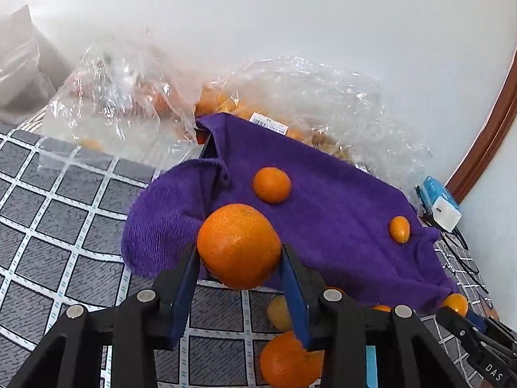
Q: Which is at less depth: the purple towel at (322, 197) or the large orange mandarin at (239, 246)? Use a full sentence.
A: Of the purple towel at (322, 197) and the large orange mandarin at (239, 246), the camera is closer to the large orange mandarin.
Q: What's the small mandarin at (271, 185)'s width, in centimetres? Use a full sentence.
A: The span of the small mandarin at (271, 185) from edge to edge is 4.1 centimetres.
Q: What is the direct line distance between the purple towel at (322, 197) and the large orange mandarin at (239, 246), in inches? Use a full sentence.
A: The real-world distance between the purple towel at (322, 197) and the large orange mandarin at (239, 246) is approximately 9.2 inches.
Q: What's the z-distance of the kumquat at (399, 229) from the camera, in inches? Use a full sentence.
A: In camera coordinates, the kumquat at (399, 229) has a depth of 11.1 inches.
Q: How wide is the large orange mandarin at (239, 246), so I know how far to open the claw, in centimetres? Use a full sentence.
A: To fit around the large orange mandarin at (239, 246), the fingers should spread 3.9 centimetres.
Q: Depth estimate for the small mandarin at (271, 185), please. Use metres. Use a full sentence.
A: The camera sees the small mandarin at (271, 185) at a depth of 0.240 metres.
